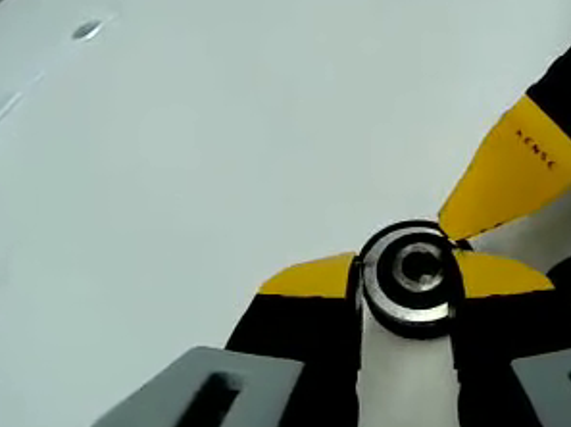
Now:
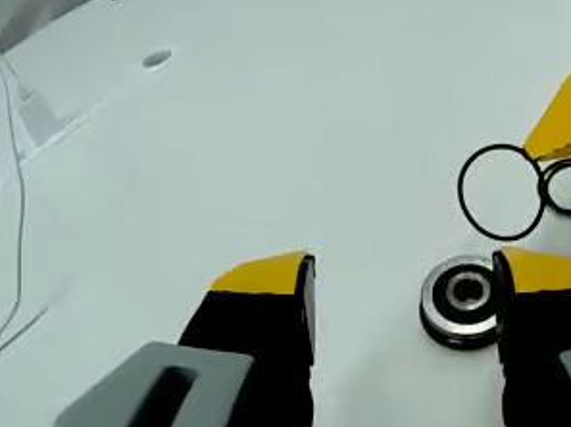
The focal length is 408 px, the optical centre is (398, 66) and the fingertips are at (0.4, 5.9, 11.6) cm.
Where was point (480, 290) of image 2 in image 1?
[432, 268]
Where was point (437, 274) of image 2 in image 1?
[382, 245]
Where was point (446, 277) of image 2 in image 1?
[394, 250]
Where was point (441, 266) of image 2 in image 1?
[386, 236]
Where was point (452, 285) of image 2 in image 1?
[400, 260]
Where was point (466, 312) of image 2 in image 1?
[417, 294]
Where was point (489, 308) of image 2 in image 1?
[441, 293]
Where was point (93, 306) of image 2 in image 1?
[27, 305]
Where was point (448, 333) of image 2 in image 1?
[399, 320]
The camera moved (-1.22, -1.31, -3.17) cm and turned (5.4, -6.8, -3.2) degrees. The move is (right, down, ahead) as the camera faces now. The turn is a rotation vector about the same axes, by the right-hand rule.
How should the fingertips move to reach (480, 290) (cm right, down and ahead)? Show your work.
Same point in image 1: (432, 268)
Lens distortion: too large to triangulate
Estimated depth ~ 15.6 cm
Right of the camera ~ 3.6 cm
Down from the camera ~ 9.8 cm
From the fingertips = (right, down, depth) - fingertips = (3.6, 9.8, 15.6) - (0.4, 5.9, 11.6) = (3.2, 3.9, 4.0) cm
Would closing now pinch that exact spot? no
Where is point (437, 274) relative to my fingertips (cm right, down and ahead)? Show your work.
Same point in image 1: (382, 245)
Lens distortion: too large to triangulate
Estimated depth ~ 16.8 cm
Right of the camera ~ 1.8 cm
Down from the camera ~ 9.4 cm
From the fingertips = (right, down, depth) - fingertips = (1.8, 9.4, 16.8) - (0.4, 5.9, 11.6) = (1.4, 3.5, 5.2) cm
Would closing now pinch that exact spot? no
